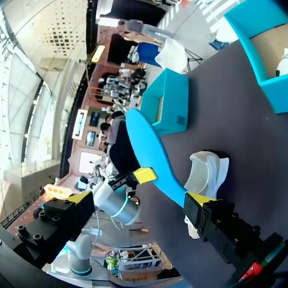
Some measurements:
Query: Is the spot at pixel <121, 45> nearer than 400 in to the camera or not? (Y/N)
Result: Y
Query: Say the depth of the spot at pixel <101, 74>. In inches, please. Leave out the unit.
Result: 239.8
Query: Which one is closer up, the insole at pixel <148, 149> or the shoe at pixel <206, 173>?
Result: insole
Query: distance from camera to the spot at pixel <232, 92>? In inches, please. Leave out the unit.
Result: 12.9
